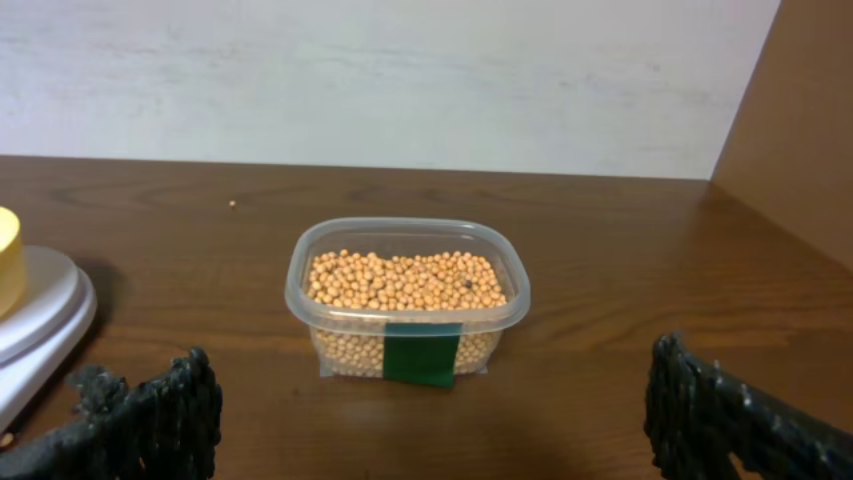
The beans @ [407, 279] is located 8.4 inches from the end effector's fingertips.
Distance from the claw tips to the green label @ [420, 363] is estimated at 7.4 inches.
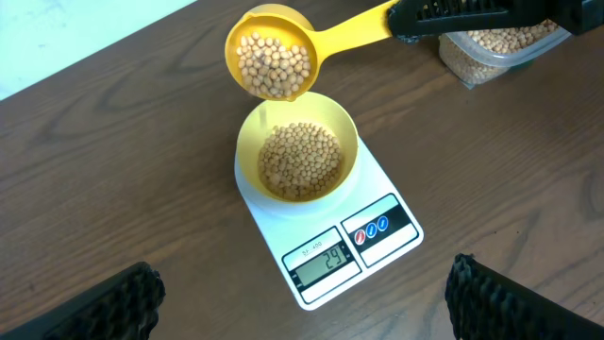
The display @ [324, 260] is located 9.3 inches from the end effector's fingertips.
Distance from the claw tips to the pale yellow bowl @ [350, 135] is estimated at 9.1 inches.
